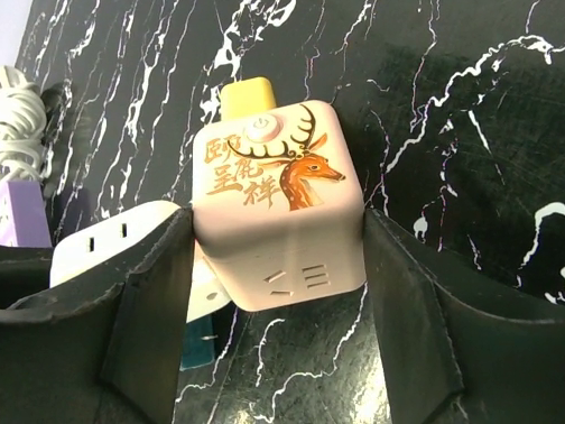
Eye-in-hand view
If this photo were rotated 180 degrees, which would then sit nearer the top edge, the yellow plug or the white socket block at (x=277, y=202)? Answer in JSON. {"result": "the white socket block"}
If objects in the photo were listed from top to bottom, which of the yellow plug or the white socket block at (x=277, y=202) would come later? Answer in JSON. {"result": "the white socket block"}
